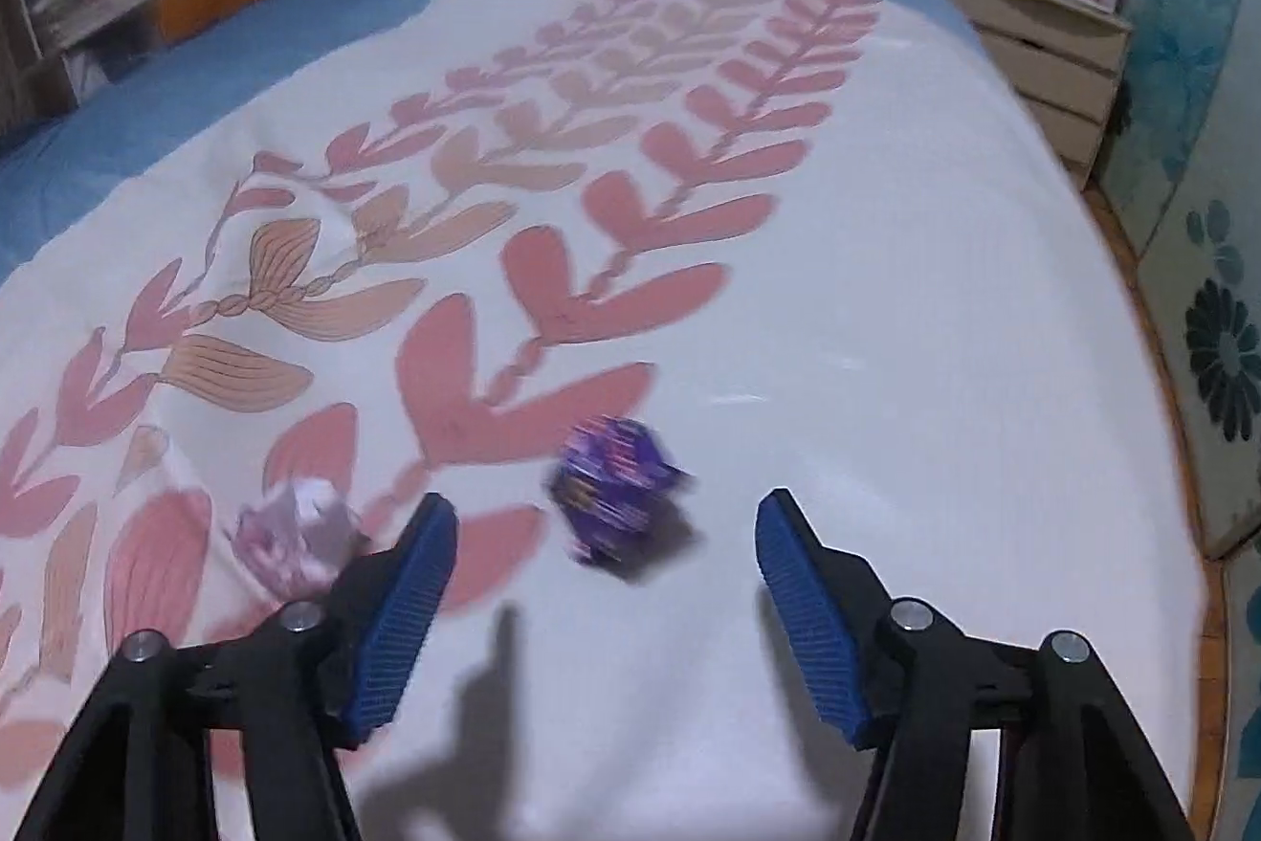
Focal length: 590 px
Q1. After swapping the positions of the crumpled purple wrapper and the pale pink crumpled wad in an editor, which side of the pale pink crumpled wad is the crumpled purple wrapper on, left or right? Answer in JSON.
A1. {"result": "left"}

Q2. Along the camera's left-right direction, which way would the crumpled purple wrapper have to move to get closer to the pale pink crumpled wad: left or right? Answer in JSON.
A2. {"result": "left"}

